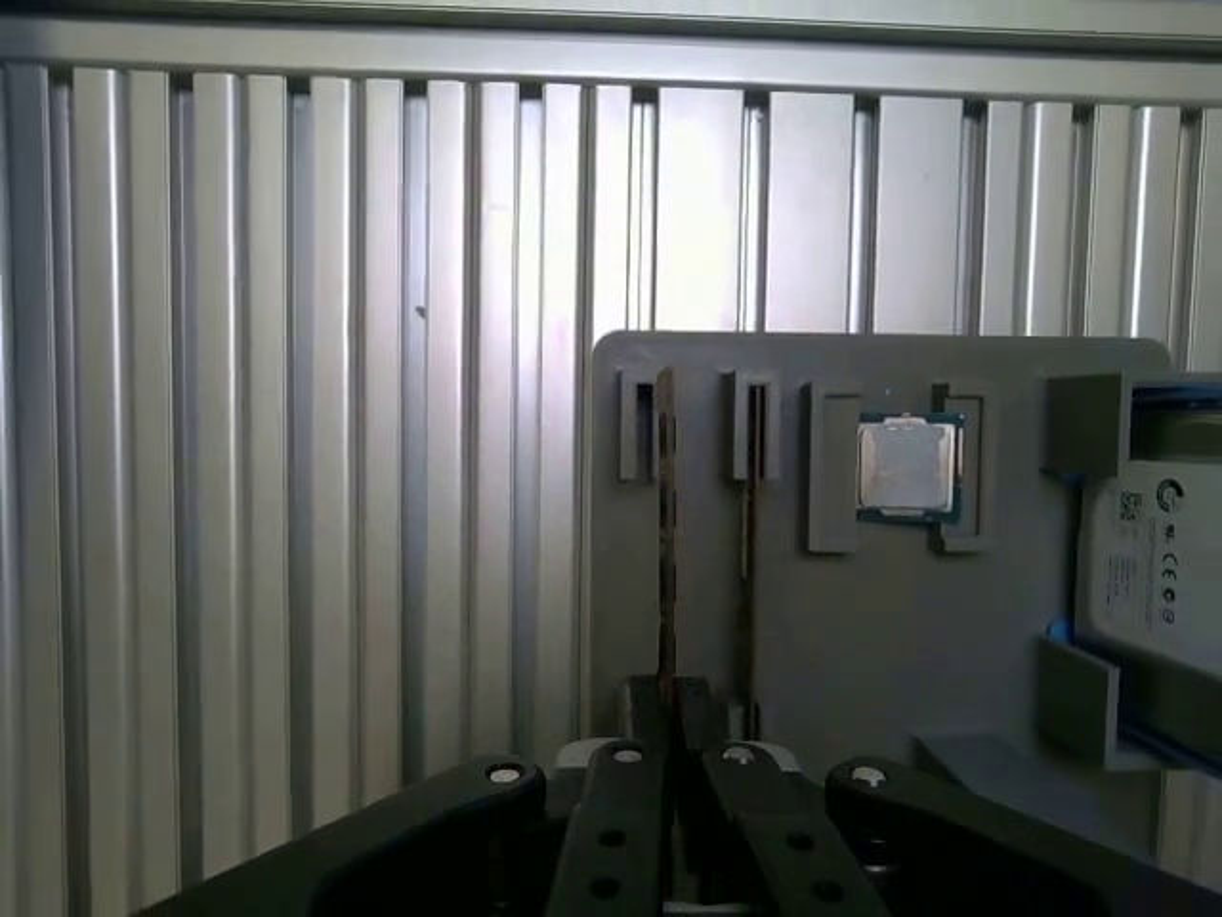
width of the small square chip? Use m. 0.033 metres
